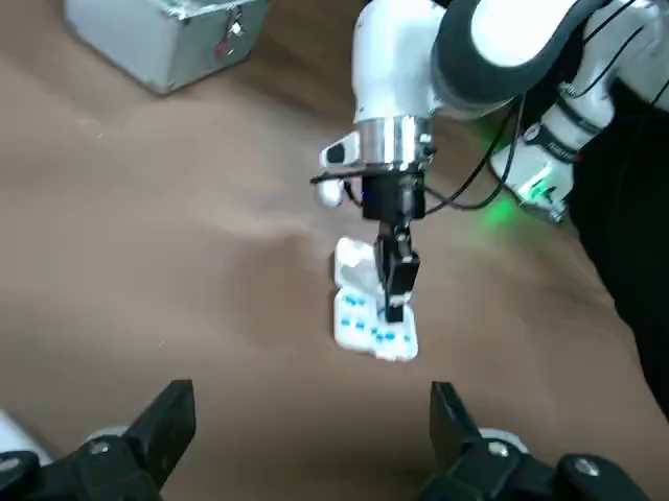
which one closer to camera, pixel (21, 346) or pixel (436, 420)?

pixel (436, 420)

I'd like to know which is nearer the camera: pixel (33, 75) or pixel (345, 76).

pixel (33, 75)

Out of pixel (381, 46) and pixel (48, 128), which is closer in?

pixel (381, 46)

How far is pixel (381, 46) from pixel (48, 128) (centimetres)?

37.4

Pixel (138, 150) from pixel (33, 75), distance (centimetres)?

15.1

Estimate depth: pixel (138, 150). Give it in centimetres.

49.0

